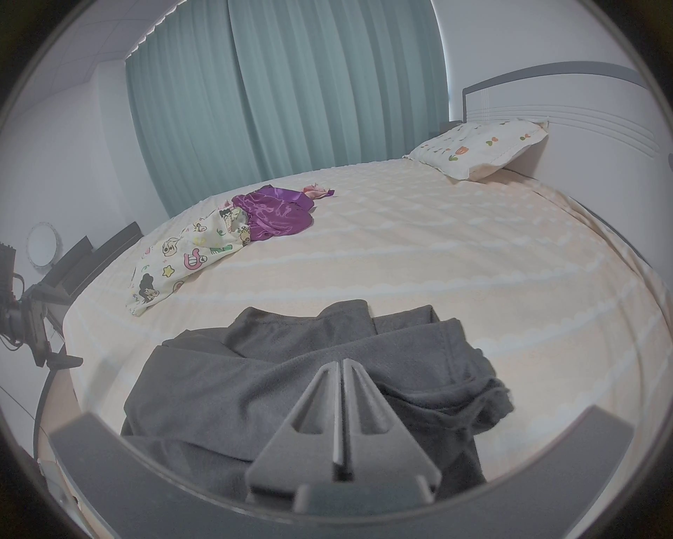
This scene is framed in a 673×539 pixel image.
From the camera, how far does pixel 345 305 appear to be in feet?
0.550

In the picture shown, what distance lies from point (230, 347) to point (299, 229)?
0.840 feet

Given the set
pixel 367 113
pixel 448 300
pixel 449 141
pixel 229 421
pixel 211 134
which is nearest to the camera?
pixel 229 421

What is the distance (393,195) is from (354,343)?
16.21 inches

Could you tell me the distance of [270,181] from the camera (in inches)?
44.47

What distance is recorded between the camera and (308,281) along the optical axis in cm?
22.8

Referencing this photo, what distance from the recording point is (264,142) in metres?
1.294

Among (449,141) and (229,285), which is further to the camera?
(449,141)

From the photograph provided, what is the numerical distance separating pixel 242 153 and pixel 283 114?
50.8 cm

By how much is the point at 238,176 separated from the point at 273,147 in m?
0.468

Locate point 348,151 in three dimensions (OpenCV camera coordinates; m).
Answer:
(0.096, -0.949, 1.297)

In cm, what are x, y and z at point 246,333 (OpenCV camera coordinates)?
(-8.3, 5.9, 15.2)

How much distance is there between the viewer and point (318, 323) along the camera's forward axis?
158 millimetres

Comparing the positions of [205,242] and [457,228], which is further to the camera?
[205,242]

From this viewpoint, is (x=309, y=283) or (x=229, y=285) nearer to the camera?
(x=309, y=283)

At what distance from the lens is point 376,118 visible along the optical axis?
1112 millimetres

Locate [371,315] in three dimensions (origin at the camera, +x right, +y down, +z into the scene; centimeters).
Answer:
(3.4, 4.4, 17.1)

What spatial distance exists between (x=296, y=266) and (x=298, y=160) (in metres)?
1.475

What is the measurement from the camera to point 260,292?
226mm

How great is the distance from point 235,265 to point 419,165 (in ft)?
2.596

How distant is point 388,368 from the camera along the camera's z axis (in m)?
0.096

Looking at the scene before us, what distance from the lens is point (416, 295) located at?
0.178 metres

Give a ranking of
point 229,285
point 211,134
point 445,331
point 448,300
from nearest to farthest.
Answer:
point 445,331
point 448,300
point 229,285
point 211,134
